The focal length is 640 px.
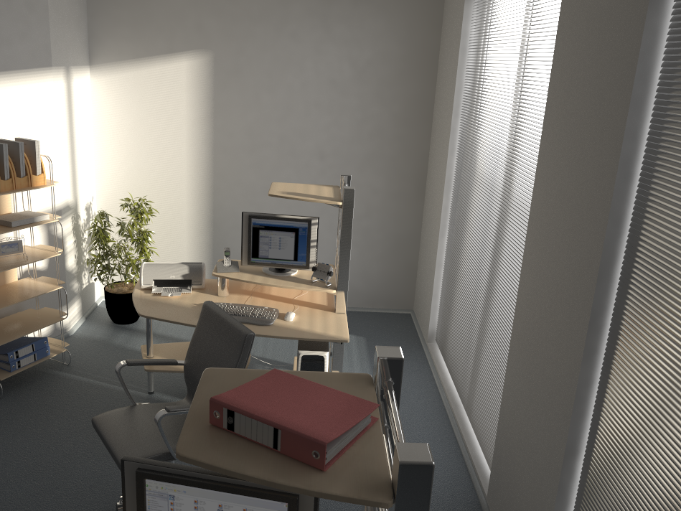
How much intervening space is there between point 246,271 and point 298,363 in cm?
78

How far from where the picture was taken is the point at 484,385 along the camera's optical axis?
12.9 feet

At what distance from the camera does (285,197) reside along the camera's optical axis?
4.03m

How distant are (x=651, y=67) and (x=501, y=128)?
1765 mm

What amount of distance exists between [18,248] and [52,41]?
1558 millimetres

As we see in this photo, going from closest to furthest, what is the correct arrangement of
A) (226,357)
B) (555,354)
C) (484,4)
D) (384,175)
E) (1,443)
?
1. (555,354)
2. (226,357)
3. (1,443)
4. (484,4)
5. (384,175)

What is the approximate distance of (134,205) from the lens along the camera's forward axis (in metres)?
5.45

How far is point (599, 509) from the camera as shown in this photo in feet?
7.76

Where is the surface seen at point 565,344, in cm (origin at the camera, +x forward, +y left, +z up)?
(258, -91, -36)

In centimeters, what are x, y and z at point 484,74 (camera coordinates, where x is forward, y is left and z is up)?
(428, -97, 122)

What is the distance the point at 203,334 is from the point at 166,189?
279cm

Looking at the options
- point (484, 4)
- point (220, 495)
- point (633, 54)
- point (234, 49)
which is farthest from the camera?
point (234, 49)

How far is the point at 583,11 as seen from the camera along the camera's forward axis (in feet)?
8.36

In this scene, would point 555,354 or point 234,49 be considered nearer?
point 555,354

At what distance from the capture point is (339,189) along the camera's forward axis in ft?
14.3

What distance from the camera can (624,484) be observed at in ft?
7.19

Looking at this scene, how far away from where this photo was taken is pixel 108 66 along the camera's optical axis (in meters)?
5.45

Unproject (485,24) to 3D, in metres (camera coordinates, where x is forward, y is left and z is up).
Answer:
(4.39, -1.00, 1.60)

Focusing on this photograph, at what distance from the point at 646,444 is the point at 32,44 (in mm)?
4522

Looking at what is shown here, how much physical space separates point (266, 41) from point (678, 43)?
4018 mm

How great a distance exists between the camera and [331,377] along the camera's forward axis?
5.84 feet

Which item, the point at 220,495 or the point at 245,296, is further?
the point at 245,296

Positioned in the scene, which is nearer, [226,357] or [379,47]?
[226,357]
